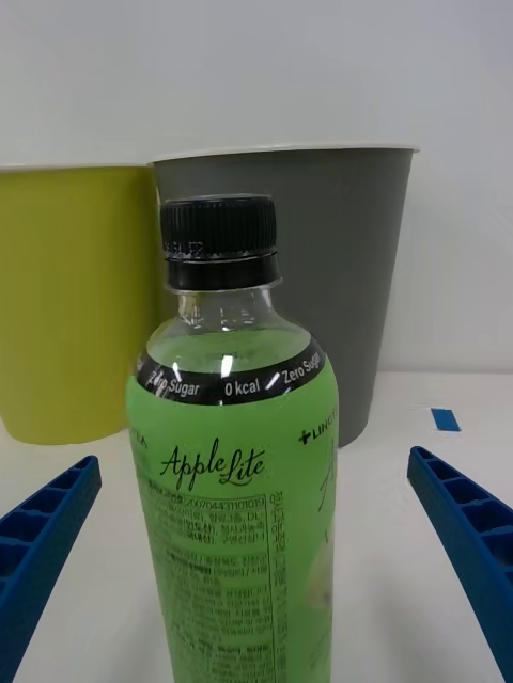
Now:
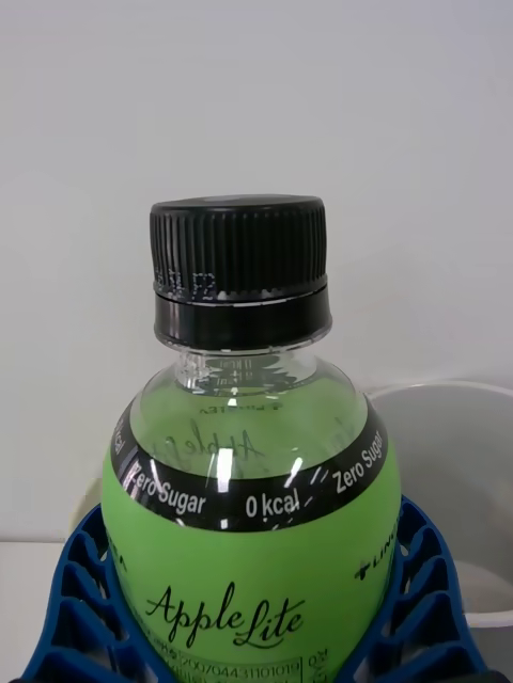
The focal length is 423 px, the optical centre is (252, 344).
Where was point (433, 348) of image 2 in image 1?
[303, 116]
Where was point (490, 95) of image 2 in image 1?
out of view
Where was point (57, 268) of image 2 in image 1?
out of view
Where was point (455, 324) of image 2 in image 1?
[324, 91]
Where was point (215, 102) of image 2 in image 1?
out of view
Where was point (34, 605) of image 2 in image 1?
out of view
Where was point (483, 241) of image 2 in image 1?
[353, 2]
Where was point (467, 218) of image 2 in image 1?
out of view
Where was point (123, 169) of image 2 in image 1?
out of view
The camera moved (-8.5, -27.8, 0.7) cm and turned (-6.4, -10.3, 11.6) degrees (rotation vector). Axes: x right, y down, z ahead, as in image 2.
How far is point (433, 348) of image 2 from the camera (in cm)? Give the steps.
Match in image 1: (303, 116)
Lens distortion: small
With the camera's turn undone = (303, 116) rotated by (6.4, 10.3, -11.6) degrees = (331, 28)
Shift in y = 28 - 348 = -320 px
Pixels from centre = 28 - 344 = -316 px
Depth = (focal length · move down - pixels from centre · move ahead) / shift = (423 · (-27.8) - (-316) · 0.7) / (-320) = (-11759.4 - (-221.2)) / (-320) = -11538.2 / (-320) = 36.1 cm
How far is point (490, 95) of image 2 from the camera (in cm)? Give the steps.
Match in image 1: out of view, so can't triangulate
Estimated depth ≈ 25.9 cm
